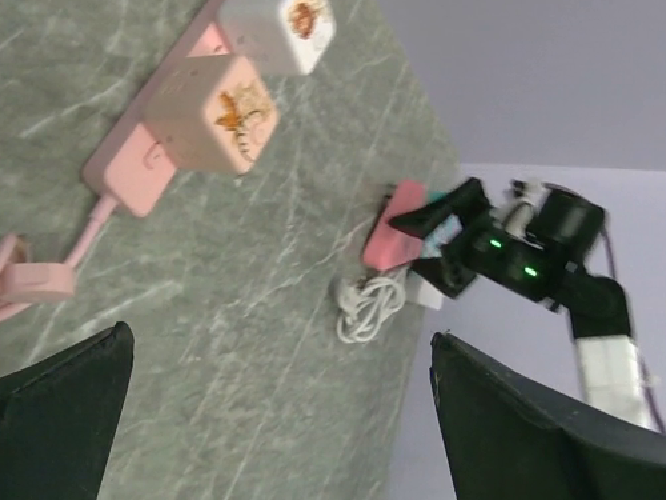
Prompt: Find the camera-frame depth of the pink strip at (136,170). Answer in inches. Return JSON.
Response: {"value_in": 12.9}

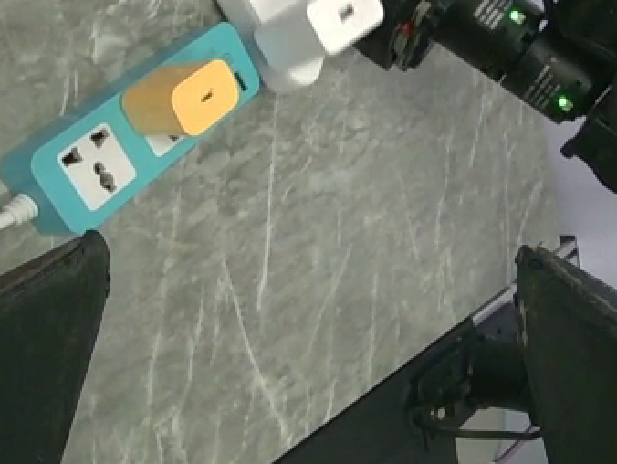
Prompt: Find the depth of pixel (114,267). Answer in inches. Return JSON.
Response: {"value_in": 15.9}

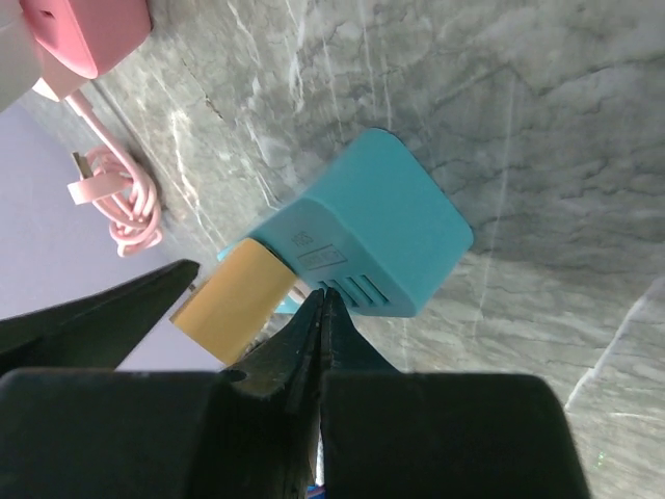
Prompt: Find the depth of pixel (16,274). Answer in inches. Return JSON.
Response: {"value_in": 23.1}

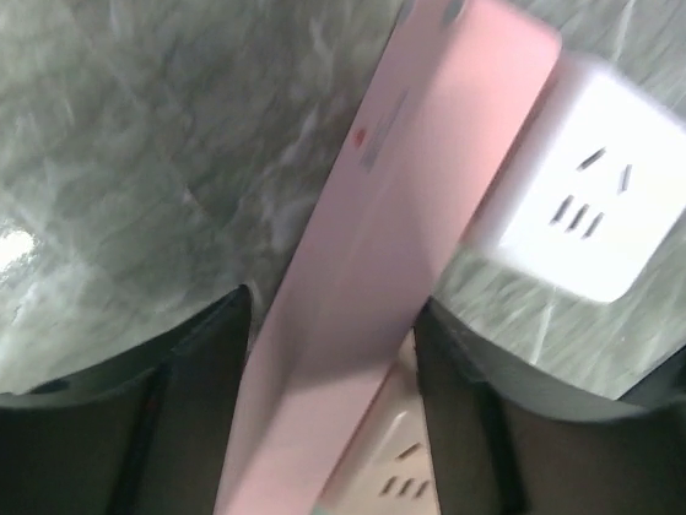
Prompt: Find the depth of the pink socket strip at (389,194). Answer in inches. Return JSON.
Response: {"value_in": 4.5}

